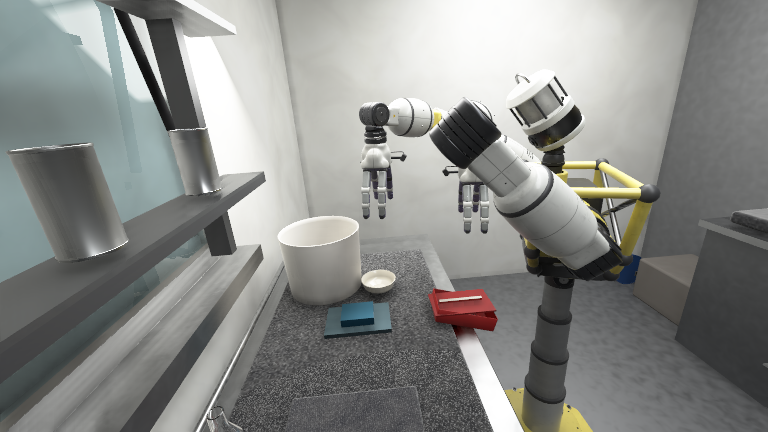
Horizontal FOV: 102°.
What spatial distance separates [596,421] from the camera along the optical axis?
1673mm

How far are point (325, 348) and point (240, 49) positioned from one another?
55.86 inches

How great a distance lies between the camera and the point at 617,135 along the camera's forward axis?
2.72m

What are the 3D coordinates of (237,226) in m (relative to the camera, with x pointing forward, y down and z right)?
(1.312, 0.044, -0.613)

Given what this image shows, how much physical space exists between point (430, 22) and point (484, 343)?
2.40m

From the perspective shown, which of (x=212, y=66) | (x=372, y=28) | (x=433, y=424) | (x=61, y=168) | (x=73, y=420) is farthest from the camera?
(x=372, y=28)

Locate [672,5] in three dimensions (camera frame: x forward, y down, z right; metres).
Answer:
(2.414, -1.620, 2.221)

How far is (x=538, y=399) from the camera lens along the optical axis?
1.41 metres

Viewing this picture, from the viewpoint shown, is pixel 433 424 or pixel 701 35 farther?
pixel 701 35

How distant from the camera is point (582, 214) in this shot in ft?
2.35

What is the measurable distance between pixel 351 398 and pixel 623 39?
317.7 centimetres

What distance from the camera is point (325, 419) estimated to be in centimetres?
80.8

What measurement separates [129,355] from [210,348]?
0.42 m

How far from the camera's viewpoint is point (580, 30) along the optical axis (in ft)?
7.98

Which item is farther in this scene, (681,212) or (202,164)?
(681,212)

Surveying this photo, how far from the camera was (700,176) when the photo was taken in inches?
98.68

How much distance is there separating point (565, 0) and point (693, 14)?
1.05m

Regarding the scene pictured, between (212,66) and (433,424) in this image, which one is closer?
(433,424)

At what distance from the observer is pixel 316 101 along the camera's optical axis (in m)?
2.49

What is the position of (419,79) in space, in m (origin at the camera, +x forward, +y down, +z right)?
(2.479, -1.079, 0.281)

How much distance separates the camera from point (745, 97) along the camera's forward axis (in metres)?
2.17

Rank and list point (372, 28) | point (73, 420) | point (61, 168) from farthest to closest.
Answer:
point (372, 28) → point (73, 420) → point (61, 168)

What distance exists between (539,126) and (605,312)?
218.0 centimetres
